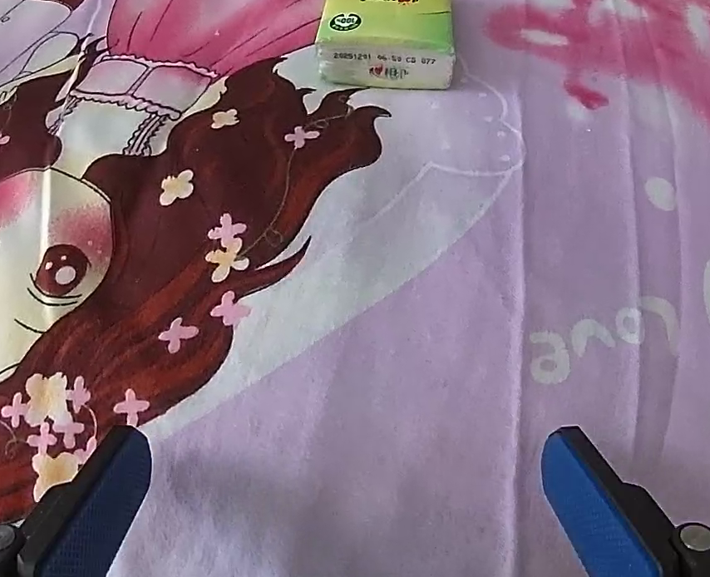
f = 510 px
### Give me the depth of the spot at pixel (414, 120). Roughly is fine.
The camera is 17cm from the spot at pixel (414, 120).

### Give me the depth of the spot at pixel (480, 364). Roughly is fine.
The camera is 13cm from the spot at pixel (480, 364).

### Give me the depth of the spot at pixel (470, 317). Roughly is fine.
The camera is 13cm from the spot at pixel (470, 317).

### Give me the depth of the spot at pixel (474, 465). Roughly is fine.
The camera is 12cm from the spot at pixel (474, 465).

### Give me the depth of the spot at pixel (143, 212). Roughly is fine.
The camera is 15cm from the spot at pixel (143, 212).

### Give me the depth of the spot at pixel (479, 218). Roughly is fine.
The camera is 15cm from the spot at pixel (479, 218).

